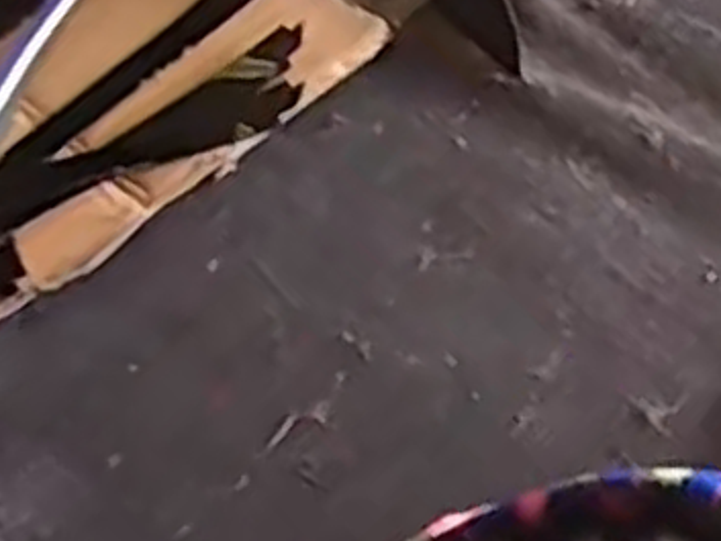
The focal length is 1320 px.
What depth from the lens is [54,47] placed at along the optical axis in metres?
0.565

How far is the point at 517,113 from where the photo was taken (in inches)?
21.08

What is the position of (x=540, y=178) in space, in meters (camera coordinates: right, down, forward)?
(0.071, -0.036, 0.514)

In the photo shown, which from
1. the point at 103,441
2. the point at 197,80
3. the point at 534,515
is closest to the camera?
the point at 534,515

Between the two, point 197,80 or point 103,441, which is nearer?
point 103,441

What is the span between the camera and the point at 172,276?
19.53 inches

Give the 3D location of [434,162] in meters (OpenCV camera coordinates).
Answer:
(0.030, -0.044, 0.526)

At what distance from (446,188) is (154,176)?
4.47 inches

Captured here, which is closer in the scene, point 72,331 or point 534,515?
point 534,515

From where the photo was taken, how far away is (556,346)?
467 mm

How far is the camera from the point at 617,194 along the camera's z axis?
1.669 feet

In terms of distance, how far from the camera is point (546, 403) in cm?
45.3

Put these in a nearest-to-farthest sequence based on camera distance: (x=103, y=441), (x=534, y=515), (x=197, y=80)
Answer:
(x=534, y=515) → (x=103, y=441) → (x=197, y=80)

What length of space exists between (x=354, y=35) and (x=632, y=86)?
0.394 ft

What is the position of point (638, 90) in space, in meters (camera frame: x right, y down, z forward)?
(0.117, -0.075, 0.540)

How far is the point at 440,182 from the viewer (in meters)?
0.519

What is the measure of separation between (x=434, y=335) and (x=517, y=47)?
0.474 ft

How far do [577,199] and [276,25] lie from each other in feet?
0.491

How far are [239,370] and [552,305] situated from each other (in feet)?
0.373

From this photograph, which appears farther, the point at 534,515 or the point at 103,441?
the point at 103,441

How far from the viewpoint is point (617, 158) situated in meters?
0.518

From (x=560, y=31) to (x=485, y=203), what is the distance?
0.320 feet

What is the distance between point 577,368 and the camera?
0.460 m
